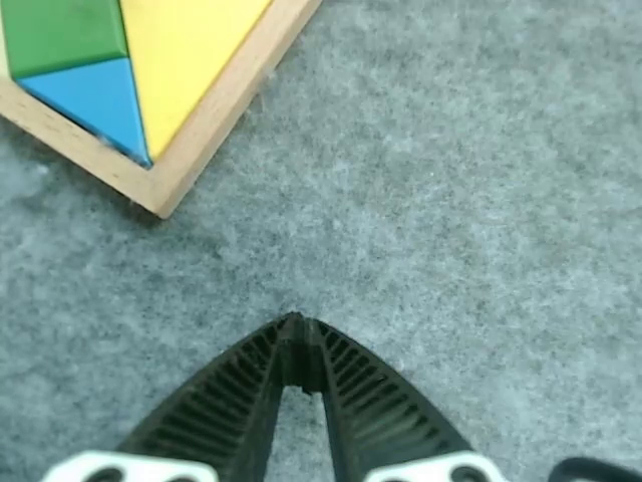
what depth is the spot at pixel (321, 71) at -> Its depth is about 14.7cm.
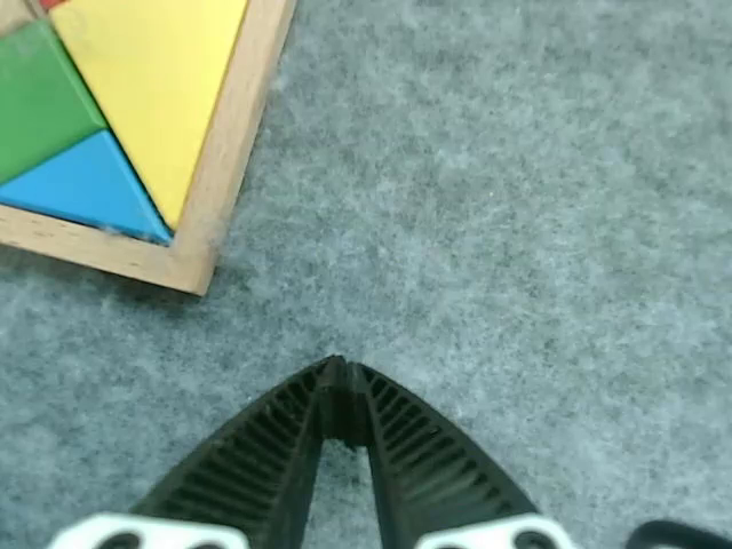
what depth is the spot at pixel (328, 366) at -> Its depth is about 11.8cm.
